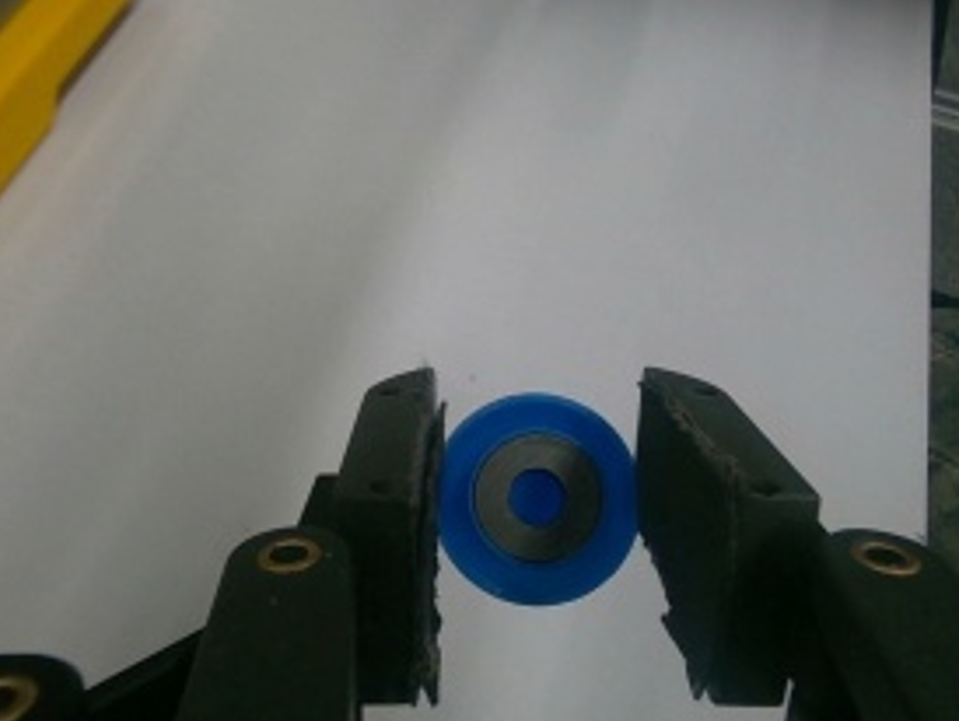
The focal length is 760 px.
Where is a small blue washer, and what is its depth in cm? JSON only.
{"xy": [530, 418], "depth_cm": 9.1}
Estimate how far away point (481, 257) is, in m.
0.239
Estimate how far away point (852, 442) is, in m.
0.218
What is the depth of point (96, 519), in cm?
19.1
